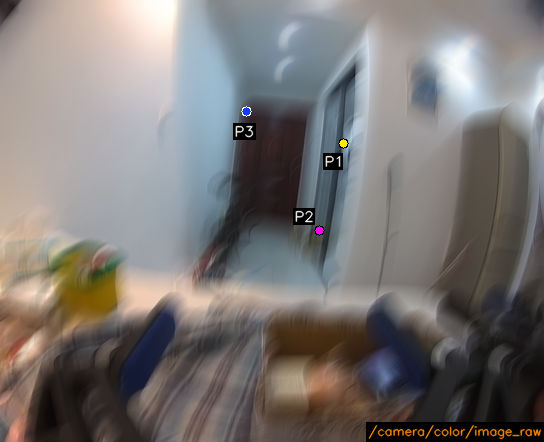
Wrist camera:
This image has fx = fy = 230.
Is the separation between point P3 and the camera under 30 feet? yes
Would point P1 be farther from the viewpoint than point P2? no
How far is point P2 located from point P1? 3.7 feet
